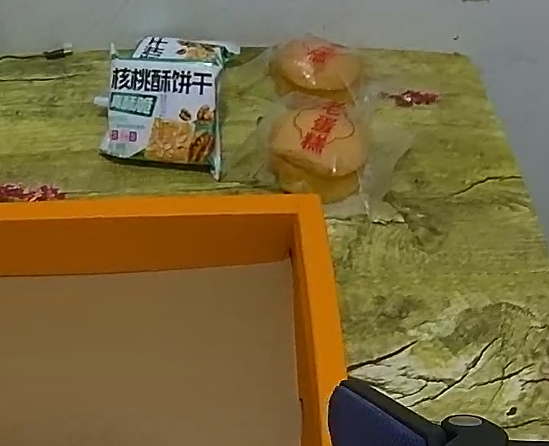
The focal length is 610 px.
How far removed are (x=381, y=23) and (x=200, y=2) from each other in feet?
0.556

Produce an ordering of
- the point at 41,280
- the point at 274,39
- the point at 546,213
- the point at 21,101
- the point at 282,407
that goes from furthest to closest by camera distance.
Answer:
the point at 546,213, the point at 274,39, the point at 21,101, the point at 41,280, the point at 282,407

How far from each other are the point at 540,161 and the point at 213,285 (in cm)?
49.2

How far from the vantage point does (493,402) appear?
1.148 ft

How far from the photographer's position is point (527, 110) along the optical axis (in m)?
0.639

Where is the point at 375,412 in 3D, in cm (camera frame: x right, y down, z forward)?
(2.1, 3.6, 11.4)

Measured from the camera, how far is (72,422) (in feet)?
1.055

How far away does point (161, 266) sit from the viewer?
0.390m

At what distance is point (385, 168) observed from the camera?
0.472 meters

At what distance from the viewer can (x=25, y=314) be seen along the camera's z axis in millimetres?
364

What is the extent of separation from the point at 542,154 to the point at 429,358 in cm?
42.6

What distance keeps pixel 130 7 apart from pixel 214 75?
15.7cm

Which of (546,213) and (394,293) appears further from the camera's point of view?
(546,213)

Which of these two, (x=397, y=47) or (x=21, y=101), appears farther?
(x=397, y=47)

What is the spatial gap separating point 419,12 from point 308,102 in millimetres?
186

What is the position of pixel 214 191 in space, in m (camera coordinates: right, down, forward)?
(-0.043, -0.023, 0.446)

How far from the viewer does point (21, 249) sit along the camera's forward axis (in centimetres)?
36.9

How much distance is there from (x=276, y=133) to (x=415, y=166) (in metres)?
0.117

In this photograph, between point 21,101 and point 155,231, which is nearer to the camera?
point 155,231

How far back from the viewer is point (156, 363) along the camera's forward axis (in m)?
0.350

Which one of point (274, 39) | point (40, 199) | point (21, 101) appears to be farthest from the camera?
point (274, 39)

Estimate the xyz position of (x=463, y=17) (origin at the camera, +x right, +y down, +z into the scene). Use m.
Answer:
(0.189, -0.192, 0.551)

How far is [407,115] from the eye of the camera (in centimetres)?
51.4
